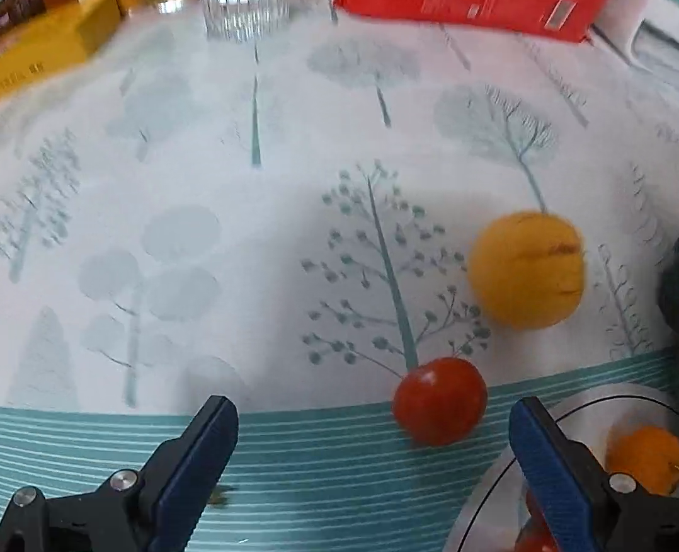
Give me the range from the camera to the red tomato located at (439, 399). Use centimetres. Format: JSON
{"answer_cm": 12.9}
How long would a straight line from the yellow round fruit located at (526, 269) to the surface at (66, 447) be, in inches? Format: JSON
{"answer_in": 8.5}
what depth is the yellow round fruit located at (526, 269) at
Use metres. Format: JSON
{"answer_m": 0.133}
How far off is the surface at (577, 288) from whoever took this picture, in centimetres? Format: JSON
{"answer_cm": 13.1}
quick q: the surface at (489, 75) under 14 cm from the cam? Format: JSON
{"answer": false}
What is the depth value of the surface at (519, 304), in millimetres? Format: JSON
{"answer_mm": 138}
